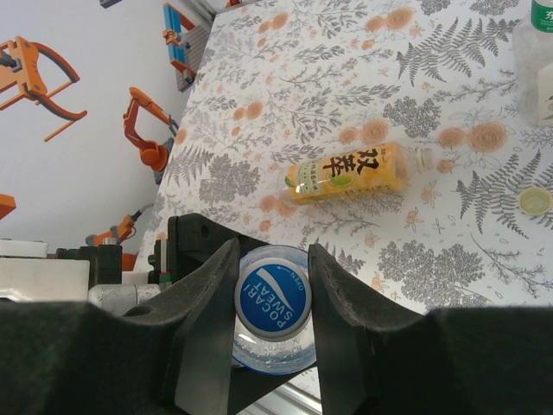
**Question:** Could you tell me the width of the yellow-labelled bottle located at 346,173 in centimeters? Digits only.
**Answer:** 5.4

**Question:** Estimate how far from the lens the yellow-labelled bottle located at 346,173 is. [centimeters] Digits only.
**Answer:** 44.4

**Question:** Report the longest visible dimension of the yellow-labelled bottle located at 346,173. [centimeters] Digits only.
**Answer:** 24.2

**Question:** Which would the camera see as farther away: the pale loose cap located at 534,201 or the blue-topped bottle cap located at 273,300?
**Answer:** pale loose cap

